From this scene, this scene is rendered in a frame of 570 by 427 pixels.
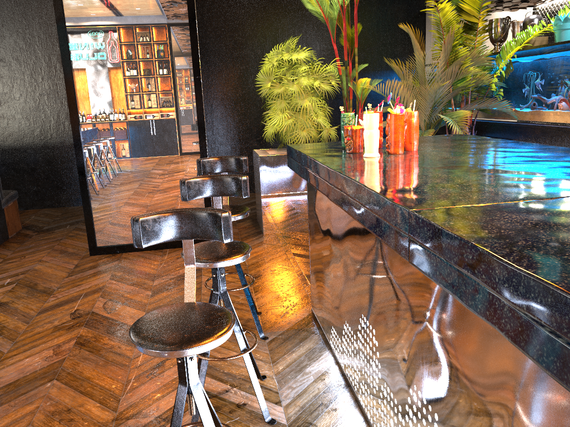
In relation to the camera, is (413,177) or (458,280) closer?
(458,280)

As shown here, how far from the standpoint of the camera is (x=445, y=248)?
109cm

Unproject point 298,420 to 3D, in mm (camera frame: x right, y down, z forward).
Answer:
(61, 962, 2291)

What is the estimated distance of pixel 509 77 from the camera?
5717mm

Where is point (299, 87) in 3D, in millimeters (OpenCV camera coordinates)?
(148, -1268, 4964)

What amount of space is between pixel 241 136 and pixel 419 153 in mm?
5530

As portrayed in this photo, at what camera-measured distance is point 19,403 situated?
2.53 meters

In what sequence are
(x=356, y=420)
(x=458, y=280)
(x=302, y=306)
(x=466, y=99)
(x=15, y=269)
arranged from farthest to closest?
(x=466, y=99) > (x=15, y=269) > (x=302, y=306) > (x=356, y=420) > (x=458, y=280)

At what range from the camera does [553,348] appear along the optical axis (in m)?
0.75

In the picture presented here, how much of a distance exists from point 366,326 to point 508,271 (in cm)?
135

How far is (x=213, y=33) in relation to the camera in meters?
7.29

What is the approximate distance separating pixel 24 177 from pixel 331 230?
6259 mm

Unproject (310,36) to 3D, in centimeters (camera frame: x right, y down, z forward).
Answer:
(39, -270, 752)

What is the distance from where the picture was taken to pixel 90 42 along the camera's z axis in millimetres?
4572

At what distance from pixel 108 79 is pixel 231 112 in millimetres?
3053

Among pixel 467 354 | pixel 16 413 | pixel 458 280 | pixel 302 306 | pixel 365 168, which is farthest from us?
pixel 302 306

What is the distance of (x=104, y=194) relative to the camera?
16.1ft

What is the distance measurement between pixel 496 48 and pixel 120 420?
20.5 feet

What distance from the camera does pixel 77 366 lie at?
2870 millimetres

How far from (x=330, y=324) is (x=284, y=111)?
110 inches

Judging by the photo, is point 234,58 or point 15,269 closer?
point 15,269

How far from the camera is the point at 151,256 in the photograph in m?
4.88

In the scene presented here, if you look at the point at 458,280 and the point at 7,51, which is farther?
the point at 7,51
